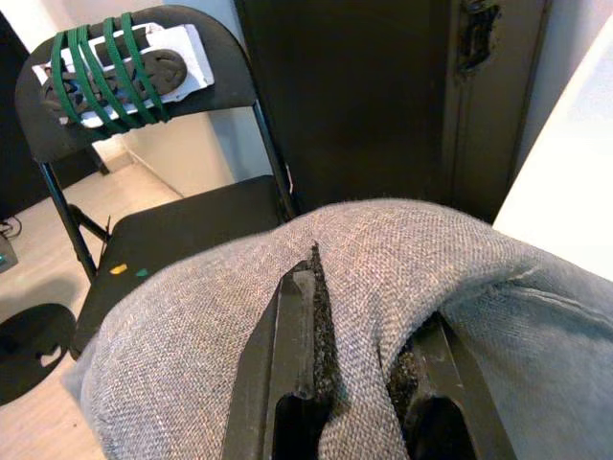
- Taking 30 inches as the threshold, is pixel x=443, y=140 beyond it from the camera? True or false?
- False.
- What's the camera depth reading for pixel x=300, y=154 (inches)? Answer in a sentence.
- The distance from the camera to pixel x=300, y=154 is 35.7 inches.
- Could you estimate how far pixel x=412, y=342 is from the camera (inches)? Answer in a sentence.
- Pixel x=412, y=342 appears at a camera distance of 2.9 inches.
